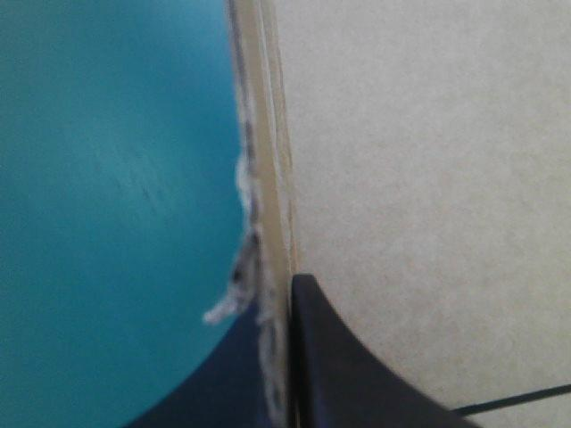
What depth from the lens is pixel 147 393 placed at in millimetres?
272

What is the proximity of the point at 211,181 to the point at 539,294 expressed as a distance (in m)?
0.181

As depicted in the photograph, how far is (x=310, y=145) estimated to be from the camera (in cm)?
24.7

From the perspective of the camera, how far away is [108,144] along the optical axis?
0.929 feet

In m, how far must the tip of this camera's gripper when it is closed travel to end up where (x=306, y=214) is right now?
0.129

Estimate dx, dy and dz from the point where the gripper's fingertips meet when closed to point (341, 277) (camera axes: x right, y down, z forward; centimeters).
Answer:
(3.1, 1.5, 12.1)

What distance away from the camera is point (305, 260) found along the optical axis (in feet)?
0.813

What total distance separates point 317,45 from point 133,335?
0.207m

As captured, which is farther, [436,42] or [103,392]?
[103,392]

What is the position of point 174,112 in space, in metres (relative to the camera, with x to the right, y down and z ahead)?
(-0.066, -0.049, 0.270)

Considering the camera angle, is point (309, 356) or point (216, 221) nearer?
point (309, 356)

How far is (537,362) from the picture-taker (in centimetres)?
21.2

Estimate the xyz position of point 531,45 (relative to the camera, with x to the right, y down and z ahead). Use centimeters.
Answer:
(12.2, -7.2, 21.8)

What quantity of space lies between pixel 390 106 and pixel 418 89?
0.65 inches

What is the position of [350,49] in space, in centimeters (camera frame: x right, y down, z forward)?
(3.7, -7.8, 24.2)

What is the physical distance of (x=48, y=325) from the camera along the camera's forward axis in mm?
294

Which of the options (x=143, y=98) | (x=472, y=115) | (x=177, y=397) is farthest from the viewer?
(x=143, y=98)

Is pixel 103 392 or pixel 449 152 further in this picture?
pixel 103 392

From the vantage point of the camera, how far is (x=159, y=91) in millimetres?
273

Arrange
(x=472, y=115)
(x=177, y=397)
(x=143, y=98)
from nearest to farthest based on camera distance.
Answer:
(x=177, y=397) → (x=472, y=115) → (x=143, y=98)

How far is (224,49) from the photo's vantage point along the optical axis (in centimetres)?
26.2

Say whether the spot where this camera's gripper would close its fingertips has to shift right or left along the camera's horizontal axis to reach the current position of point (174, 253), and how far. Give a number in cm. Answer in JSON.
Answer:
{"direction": "left", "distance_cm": 6.7}

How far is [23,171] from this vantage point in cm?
30.1

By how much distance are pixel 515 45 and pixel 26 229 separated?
313mm

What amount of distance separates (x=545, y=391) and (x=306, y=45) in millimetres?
213

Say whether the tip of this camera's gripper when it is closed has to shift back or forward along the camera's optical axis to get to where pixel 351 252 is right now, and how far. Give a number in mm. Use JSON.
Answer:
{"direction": "forward", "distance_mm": 120}

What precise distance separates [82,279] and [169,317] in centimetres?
6.6
